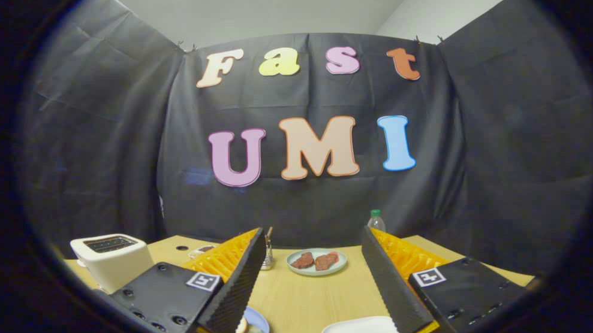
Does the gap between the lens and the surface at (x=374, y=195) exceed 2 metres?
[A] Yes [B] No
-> [B] No
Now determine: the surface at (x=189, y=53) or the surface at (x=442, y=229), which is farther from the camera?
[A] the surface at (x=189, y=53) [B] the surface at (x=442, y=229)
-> [A] the surface at (x=189, y=53)
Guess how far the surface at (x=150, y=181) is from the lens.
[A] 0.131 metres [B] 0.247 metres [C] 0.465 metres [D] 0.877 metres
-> [D] 0.877 metres
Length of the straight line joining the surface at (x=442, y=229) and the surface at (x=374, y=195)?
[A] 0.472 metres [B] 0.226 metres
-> [A] 0.472 metres
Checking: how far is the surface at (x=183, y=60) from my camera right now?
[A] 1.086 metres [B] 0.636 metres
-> [A] 1.086 metres
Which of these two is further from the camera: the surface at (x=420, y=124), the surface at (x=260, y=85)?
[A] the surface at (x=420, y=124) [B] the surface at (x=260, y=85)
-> [B] the surface at (x=260, y=85)
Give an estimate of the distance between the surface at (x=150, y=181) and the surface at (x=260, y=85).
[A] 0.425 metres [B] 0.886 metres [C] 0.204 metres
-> [B] 0.886 metres
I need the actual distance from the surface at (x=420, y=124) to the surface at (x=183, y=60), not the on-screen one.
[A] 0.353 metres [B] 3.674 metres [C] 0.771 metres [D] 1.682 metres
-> [D] 1.682 metres
